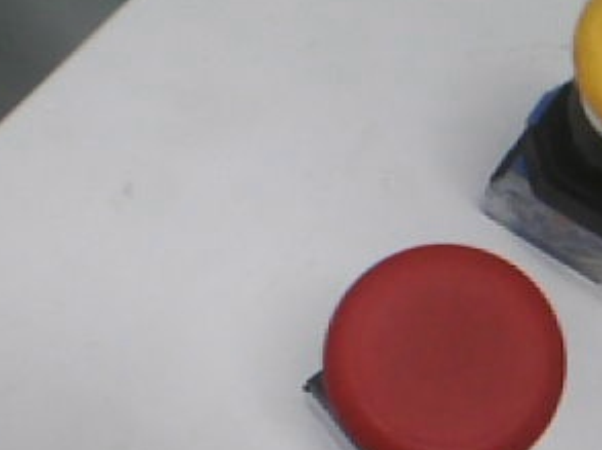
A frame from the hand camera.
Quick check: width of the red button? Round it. Probably around 0.04 m.
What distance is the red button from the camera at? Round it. I'd estimate 0.16 m.
